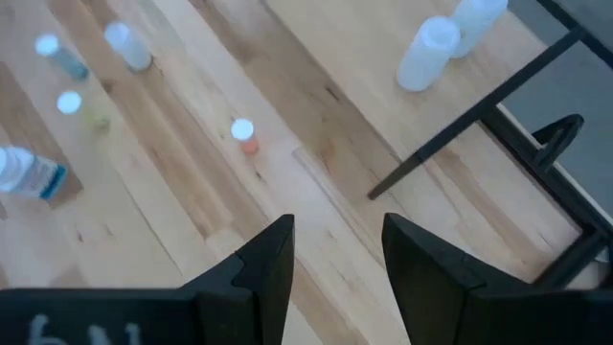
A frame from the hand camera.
If this image were projected onto a thin screen and watched from in front of the screen, would the small orange bottle at (243, 132) appear to the right or left of the white bottle at (431, 51)? Left
If a gradient fades the image to black at its bottom edge, which of the small orange bottle at (243, 132) or the white bottle at (431, 51) would be dimmed more? The small orange bottle
If the small orange bottle at (243, 132) and the white bottle at (431, 51) were swept leftward together in the camera's view, which of the white bottle at (431, 51) or the small orange bottle at (243, 132) would be at the back, liable to be bumped from behind? The white bottle
For which would a laser rangefinder at the camera measure a shorter light flight time: the white bottle at (431, 51) or the small orange bottle at (243, 132)? The white bottle
With depth measured from the camera, does `depth(the white bottle at (431, 51)) < depth(the small orange bottle at (243, 132))` hold? Yes
